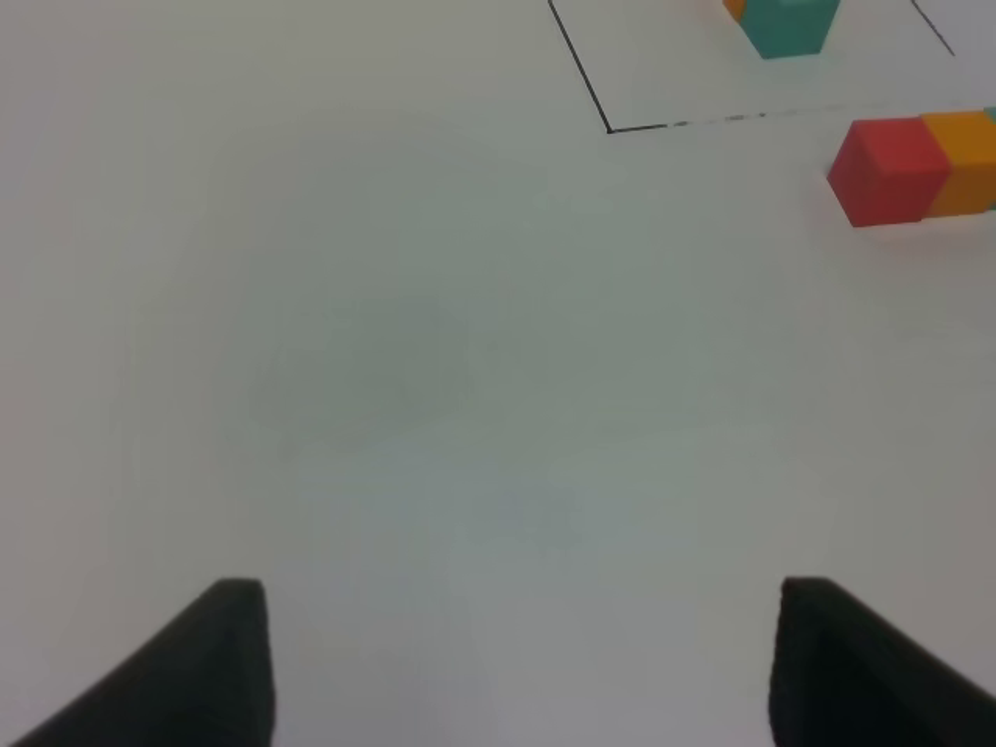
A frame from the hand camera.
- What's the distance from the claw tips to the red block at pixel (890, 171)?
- 413mm.
